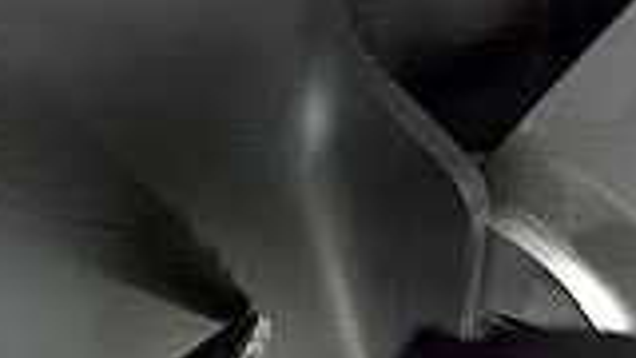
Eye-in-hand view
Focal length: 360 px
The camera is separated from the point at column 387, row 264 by 14.2 cm.
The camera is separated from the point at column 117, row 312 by 10.1 cm.
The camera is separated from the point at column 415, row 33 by 18.5 cm.
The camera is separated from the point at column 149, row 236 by 10.2 cm.
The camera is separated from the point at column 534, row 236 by 12.3 cm.
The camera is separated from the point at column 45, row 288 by 8.9 cm.
